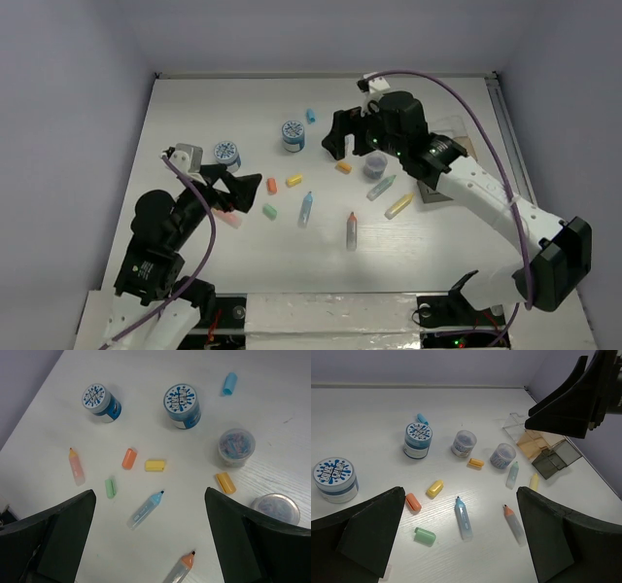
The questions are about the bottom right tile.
The sideways correction needed to align the end effector with the tape roll seen at (417, 440) is 11cm to the left.
For the fingers to line up with the orange-red pen seen at (515, 524), the hand should shift 12cm to the right.
The forward distance from the fingertips along the approach axis to the light blue pen seen at (463, 519) is 10cm.
